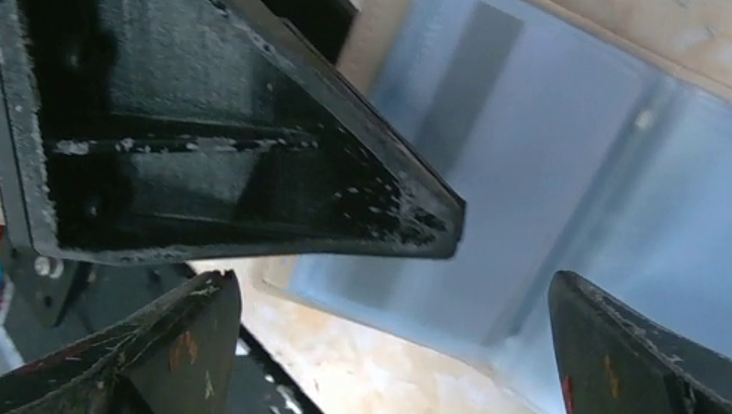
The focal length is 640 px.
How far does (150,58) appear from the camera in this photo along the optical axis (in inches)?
4.90

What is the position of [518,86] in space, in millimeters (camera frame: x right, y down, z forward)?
(40, -32, 165)

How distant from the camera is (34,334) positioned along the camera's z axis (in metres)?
0.342

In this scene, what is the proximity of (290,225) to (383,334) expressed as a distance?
0.094m

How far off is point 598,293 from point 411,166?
0.045 m

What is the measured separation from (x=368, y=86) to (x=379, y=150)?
0.132 ft

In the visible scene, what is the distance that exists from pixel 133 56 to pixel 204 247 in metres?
0.040

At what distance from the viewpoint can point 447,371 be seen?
204mm

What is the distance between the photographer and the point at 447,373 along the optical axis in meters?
0.204

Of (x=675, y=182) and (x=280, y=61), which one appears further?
(x=675, y=182)

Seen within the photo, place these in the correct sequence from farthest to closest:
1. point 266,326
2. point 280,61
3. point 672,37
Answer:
point 266,326 → point 672,37 → point 280,61

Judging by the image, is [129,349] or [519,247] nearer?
[129,349]

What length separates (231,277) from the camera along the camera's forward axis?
0.151 m

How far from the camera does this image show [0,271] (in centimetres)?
36.3

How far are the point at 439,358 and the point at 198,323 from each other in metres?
0.103

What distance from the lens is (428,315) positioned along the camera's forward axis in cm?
18.8

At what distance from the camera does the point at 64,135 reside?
0.401 ft

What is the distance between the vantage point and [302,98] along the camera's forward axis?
12.4 centimetres

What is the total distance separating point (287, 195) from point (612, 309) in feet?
0.222

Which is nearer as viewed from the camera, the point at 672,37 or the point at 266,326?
the point at 672,37

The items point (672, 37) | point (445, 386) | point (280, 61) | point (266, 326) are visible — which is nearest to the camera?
point (280, 61)

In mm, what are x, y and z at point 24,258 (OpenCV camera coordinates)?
(-177, 26, 343)

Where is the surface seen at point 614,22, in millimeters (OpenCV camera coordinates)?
(68, -51, 170)
